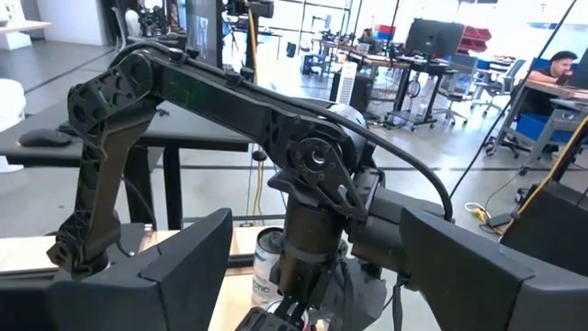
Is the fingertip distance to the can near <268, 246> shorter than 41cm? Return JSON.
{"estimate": true}
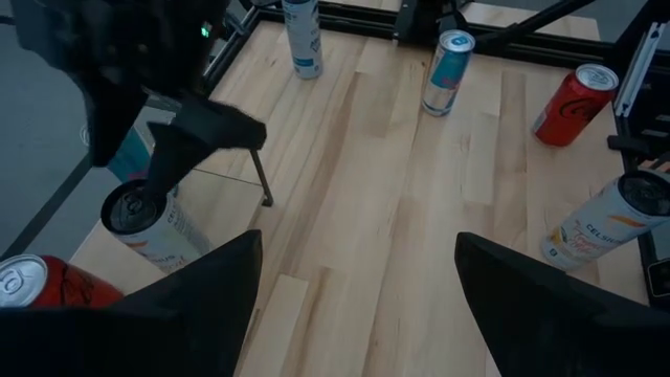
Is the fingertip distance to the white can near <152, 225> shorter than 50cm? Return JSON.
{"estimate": true}
